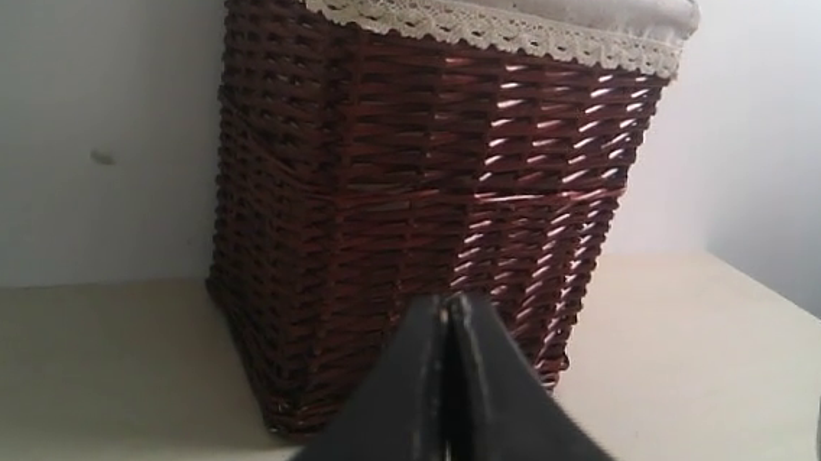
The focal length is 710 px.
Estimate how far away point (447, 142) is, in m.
0.45
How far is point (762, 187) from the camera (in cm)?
108.8
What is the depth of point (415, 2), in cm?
39.7
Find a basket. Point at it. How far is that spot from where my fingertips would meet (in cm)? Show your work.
Where the fingertips would meet: pixel (455, 346), depth ≈ 12.0 cm
Basket: pixel (398, 166), depth ≈ 44.3 cm
Ahead = object depth − fingertip depth = 44.3 − 12.0 = 32.3 cm
Right of the fingertips ≈ -3.1 cm
Down from the fingertips ≈ -2.5 cm
Straight-line distance = √(ahead² + right² + down²) = √(32.3² + (-3.1)² + (-2.5)²) = 32.5 cm
